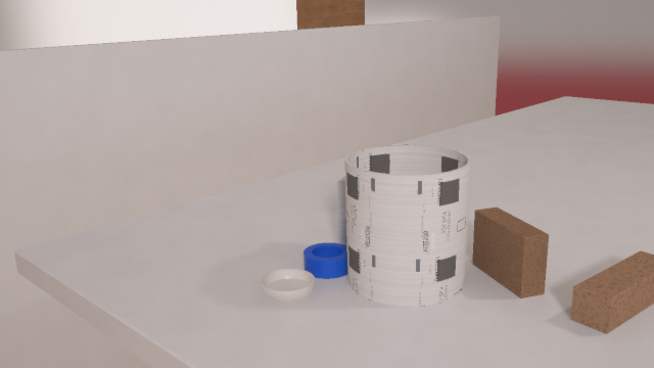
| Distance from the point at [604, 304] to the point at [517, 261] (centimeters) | 8.6 cm |
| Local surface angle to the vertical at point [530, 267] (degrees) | 0° |
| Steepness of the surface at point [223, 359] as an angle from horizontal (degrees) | 0° |
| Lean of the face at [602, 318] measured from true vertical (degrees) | 0° |
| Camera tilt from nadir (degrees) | 74° |
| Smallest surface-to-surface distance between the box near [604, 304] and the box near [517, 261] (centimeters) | 4.1 cm |
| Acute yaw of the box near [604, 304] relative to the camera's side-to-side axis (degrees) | 39° |
